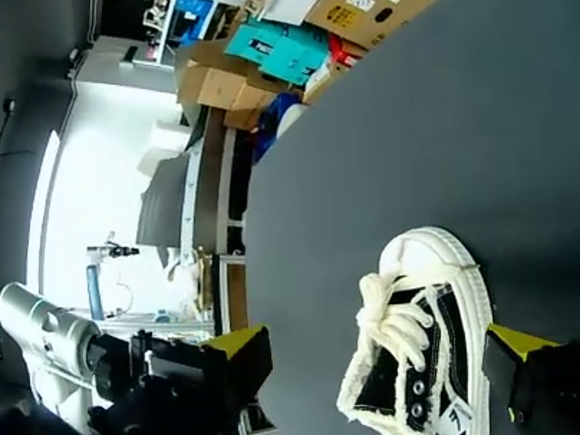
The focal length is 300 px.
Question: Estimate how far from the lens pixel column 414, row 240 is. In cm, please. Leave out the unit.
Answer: 24.4

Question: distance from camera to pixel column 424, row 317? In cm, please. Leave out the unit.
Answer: 20.3

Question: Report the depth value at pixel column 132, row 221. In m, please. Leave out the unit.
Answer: 2.841

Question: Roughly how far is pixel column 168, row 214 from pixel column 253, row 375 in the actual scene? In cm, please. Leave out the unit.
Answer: 294.4

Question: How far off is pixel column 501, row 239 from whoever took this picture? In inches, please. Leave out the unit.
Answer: 8.1

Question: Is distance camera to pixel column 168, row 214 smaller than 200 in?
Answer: yep

